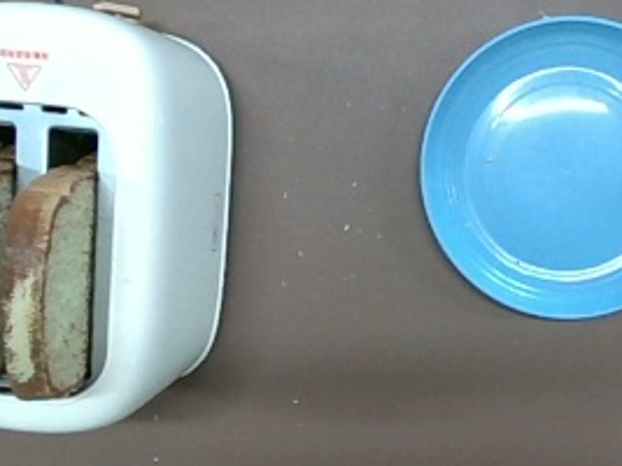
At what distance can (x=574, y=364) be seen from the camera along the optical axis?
61.3cm

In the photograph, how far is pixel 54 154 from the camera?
0.49 meters

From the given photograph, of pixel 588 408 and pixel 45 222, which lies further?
pixel 588 408

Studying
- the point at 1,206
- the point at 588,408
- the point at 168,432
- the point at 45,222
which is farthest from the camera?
the point at 168,432

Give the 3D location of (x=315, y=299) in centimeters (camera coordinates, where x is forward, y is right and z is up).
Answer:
(63.3, 0.5, -4.7)

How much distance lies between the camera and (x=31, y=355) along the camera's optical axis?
420mm

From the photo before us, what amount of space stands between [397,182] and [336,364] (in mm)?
134

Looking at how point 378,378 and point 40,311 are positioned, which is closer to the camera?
point 40,311

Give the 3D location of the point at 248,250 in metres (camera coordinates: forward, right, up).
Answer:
(0.637, -0.041, -0.013)

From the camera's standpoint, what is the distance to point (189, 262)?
537mm

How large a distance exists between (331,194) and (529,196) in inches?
5.31

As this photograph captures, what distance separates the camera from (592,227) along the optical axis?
59.5 centimetres

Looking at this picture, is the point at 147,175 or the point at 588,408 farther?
the point at 588,408

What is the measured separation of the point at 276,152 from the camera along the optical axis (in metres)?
0.63

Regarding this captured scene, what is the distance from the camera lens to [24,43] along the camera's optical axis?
0.48 m

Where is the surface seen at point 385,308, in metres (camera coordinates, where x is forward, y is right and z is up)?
(0.627, 0.053, -0.053)

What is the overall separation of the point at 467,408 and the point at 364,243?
138 mm

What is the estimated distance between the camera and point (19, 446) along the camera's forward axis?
67.0 centimetres

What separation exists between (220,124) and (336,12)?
4.38 inches

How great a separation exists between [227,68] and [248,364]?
0.666 ft

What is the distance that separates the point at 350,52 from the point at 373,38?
1.8 cm

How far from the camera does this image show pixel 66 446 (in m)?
0.67

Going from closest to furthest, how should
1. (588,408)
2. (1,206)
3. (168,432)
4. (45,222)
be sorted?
1. (45,222)
2. (1,206)
3. (588,408)
4. (168,432)
